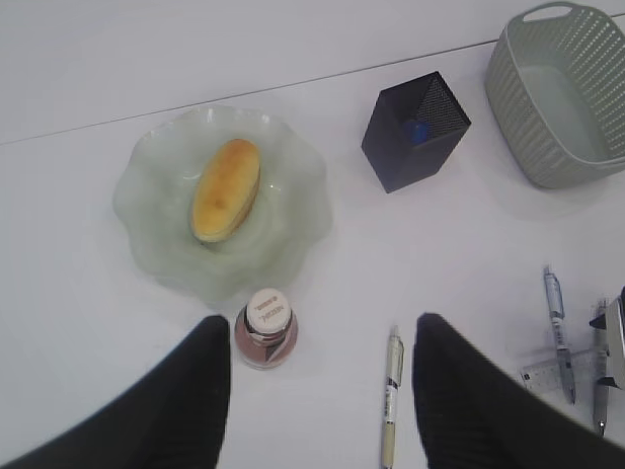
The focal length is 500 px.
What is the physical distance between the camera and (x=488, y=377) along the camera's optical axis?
8.9 centimetres

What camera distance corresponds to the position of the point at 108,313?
50.9 centimetres

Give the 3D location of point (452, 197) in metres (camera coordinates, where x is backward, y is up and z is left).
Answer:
(-0.594, 0.045, -0.167)

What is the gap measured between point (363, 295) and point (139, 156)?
0.278 metres

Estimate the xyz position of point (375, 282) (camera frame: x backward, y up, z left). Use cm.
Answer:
(-54.8, -5.2, -6.9)

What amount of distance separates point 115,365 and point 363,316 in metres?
0.252

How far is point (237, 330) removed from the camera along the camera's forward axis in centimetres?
43.4

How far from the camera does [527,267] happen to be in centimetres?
57.2

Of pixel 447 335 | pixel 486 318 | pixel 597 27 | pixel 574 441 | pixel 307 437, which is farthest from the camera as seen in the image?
pixel 597 27

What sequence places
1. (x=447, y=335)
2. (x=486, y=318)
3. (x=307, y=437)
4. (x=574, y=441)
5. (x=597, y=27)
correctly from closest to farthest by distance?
(x=574, y=441), (x=447, y=335), (x=307, y=437), (x=486, y=318), (x=597, y=27)

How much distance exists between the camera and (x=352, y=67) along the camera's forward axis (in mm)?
645

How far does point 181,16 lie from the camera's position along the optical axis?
648 mm

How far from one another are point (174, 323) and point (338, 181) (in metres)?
0.242

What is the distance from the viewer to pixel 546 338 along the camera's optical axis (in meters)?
0.545

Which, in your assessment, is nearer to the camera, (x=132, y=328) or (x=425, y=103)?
(x=132, y=328)

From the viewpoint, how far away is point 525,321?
549 millimetres

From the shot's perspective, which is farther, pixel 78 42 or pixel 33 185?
pixel 78 42

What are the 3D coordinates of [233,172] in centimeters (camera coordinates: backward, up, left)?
(-50.5, 6.3, 8.0)

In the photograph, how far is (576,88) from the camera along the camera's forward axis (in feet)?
2.163

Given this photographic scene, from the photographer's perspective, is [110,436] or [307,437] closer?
[110,436]

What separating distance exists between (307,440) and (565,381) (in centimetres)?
27.4

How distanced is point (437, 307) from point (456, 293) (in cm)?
2.9

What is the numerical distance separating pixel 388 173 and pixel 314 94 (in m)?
0.151
